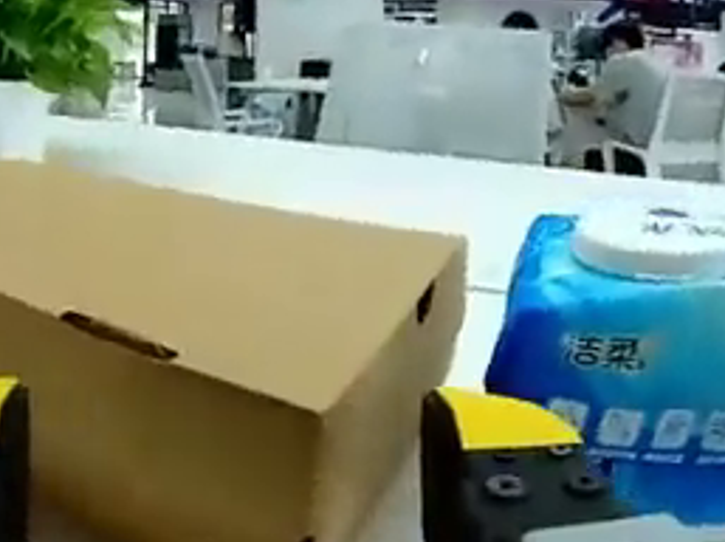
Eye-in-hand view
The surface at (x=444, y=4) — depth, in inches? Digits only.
208.6
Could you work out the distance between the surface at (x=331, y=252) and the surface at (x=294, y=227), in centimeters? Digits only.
3.7
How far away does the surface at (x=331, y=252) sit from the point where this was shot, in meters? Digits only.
0.233
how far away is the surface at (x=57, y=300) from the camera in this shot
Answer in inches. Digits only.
6.4
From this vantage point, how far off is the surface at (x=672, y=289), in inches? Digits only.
6.0
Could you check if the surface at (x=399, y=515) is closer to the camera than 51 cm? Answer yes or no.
Yes.
